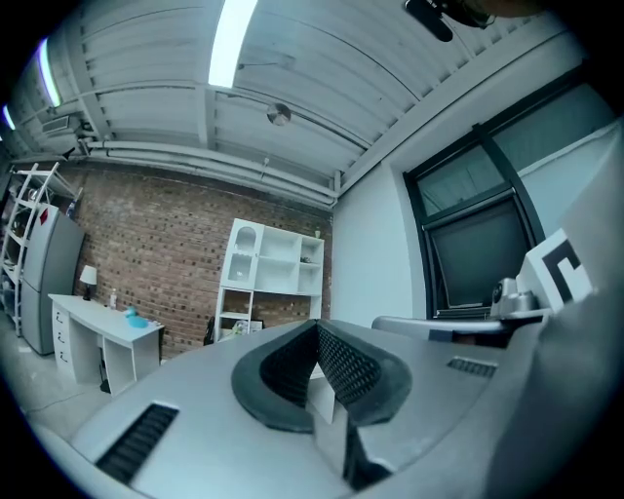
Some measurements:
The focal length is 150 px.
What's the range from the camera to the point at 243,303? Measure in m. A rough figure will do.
1.4 m
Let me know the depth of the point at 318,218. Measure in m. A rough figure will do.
2.2 m
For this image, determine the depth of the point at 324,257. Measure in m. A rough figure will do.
2.0 m
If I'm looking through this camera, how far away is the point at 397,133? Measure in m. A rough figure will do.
1.2 m
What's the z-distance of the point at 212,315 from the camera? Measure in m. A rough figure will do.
1.3 m
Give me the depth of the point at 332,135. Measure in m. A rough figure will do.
1.5 m
